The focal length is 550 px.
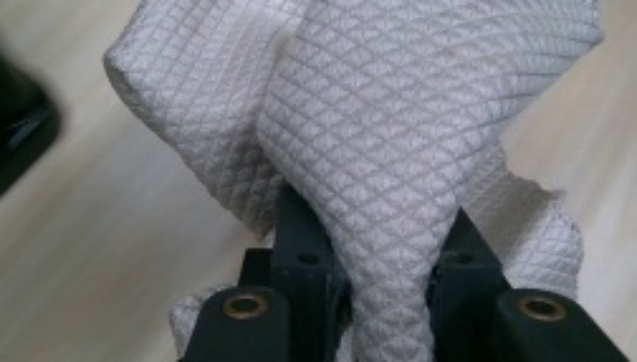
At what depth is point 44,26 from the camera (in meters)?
0.182

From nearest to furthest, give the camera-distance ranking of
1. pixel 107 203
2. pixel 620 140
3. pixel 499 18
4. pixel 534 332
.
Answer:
pixel 534 332, pixel 499 18, pixel 107 203, pixel 620 140

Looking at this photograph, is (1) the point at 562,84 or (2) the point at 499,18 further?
(1) the point at 562,84

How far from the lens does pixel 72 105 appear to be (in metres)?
0.172

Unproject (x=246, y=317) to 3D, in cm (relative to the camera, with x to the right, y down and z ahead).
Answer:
(-0.9, 1.7, 6.9)

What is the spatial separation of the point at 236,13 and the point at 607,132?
0.452 feet

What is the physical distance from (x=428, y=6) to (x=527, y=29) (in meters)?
0.016

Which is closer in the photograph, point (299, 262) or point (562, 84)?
point (299, 262)

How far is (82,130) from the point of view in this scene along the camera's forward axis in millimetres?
168

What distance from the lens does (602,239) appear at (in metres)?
0.167

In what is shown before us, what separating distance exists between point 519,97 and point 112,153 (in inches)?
4.87

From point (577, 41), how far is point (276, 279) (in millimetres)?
66

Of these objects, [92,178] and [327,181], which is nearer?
[327,181]

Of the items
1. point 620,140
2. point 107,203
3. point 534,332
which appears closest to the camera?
point 534,332

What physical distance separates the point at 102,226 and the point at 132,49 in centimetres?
8.1

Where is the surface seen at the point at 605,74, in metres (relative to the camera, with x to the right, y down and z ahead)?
(0.099, -0.036, 0.190)

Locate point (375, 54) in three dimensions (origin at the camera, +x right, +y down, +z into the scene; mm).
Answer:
(9, -20, 87)

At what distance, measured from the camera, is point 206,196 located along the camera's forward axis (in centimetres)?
16.3

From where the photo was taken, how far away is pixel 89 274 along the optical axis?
152 millimetres

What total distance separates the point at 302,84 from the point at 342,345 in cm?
4.1

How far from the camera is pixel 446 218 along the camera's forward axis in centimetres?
8.2

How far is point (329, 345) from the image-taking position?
0.081m

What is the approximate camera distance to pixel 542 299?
74 millimetres
